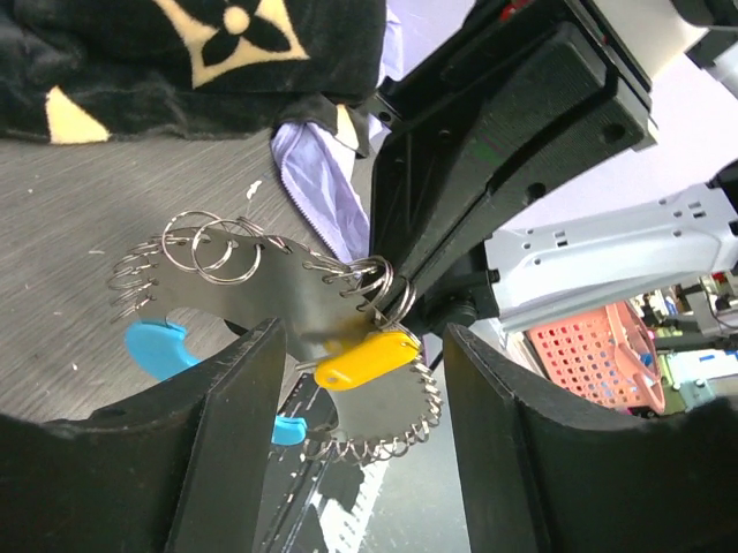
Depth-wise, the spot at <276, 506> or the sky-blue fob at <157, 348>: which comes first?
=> The sky-blue fob at <157, 348>.
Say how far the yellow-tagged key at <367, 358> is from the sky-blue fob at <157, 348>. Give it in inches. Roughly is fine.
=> 4 inches.
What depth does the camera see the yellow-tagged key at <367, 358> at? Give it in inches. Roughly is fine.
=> 7 inches.
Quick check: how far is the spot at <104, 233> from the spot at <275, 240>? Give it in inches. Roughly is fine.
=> 8 inches.
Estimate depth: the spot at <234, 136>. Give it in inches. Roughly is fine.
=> 17 inches.
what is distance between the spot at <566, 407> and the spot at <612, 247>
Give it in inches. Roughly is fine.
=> 14 inches.
